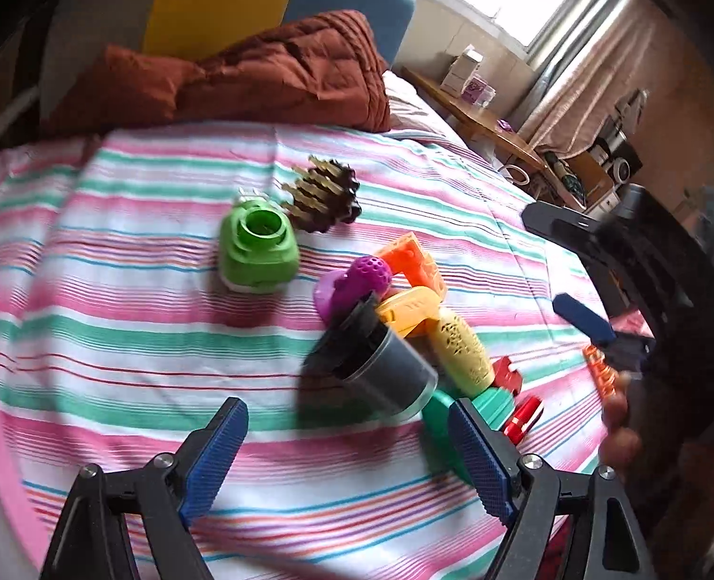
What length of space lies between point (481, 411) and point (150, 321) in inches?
8.42

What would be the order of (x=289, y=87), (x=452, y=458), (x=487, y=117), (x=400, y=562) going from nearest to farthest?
(x=400, y=562) → (x=452, y=458) → (x=289, y=87) → (x=487, y=117)

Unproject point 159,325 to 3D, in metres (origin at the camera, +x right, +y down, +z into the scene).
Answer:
(-0.118, 0.018, 0.144)

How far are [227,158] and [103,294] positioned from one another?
17.9 centimetres

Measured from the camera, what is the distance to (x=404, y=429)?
6.73 inches

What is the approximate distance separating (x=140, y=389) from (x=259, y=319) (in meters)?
0.09

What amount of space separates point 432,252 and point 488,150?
89.8 centimetres

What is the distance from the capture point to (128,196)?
178mm

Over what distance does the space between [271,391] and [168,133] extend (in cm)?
29.8

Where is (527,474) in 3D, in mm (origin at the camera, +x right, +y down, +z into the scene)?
(51, 52, 62)

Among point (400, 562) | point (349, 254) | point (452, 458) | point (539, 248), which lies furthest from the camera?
point (539, 248)

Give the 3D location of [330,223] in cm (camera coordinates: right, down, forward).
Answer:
(-2.0, -5.0, 21.6)

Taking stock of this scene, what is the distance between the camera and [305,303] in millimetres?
195

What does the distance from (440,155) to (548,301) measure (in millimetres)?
297

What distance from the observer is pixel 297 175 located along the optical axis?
0.885ft

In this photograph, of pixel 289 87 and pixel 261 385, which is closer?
pixel 261 385

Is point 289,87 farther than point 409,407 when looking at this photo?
Yes

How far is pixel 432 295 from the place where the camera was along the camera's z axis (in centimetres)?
21.6

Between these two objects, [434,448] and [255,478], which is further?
[434,448]

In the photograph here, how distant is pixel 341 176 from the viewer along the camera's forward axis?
21.1cm

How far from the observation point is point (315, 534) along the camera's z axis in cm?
11.1

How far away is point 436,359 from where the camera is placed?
213 millimetres

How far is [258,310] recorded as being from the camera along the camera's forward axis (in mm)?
180
